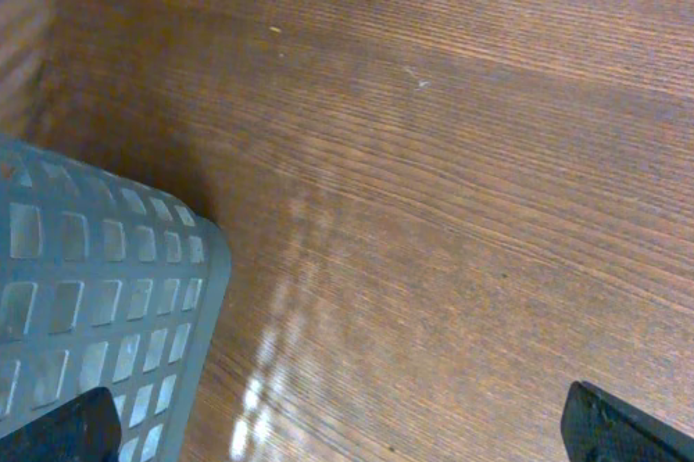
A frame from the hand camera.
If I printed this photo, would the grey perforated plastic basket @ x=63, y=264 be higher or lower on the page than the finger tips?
higher
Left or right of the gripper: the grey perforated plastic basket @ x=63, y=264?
left
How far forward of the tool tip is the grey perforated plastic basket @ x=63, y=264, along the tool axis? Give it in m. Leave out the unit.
0.103
